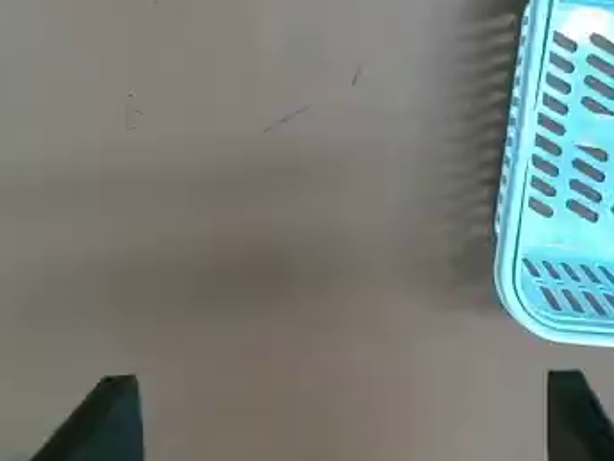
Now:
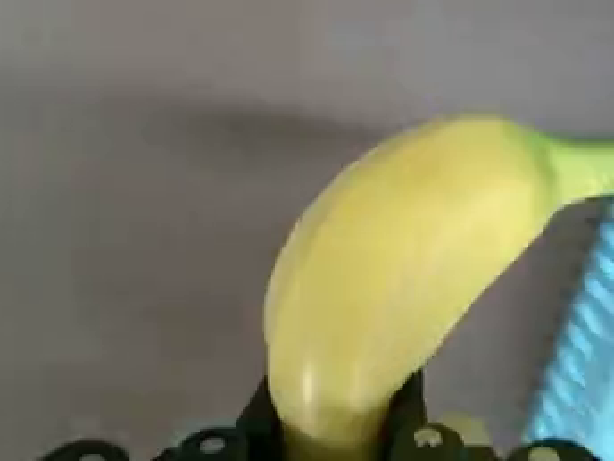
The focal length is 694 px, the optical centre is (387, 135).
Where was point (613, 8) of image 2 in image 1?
out of view
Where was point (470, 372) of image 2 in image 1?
[441, 184]
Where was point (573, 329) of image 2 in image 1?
[509, 128]
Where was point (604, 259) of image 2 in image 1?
[521, 70]
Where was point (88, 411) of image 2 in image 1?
[154, 281]
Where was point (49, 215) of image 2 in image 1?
[89, 134]
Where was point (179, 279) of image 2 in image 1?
[201, 162]
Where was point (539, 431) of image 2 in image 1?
[502, 215]
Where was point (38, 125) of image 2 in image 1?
[65, 66]
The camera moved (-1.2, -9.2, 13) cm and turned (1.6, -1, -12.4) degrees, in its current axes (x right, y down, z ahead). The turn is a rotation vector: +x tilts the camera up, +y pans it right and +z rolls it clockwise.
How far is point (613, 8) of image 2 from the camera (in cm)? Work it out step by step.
Match in image 1: out of view, so can't triangulate
Depth ≈ 45.5 cm
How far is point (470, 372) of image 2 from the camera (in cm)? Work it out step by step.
Match in image 1: (441, 184)
Lens distortion: small
Without the rotation = (441, 184) rotated by (-1.6, 1, 12.4) degrees = (439, 215)
Shift in y = 215 - 372 = -157 px
Pixels from centre = 215 - 135 = 80 px
Depth = (focal length * move down - pixels from centre * move ahead) / shift = (694 * (-9.2) - 80 * 13) / (-157) = (-6384.8 - 1040) / (-157) = -7424.8 / (-157) = 47.3 cm
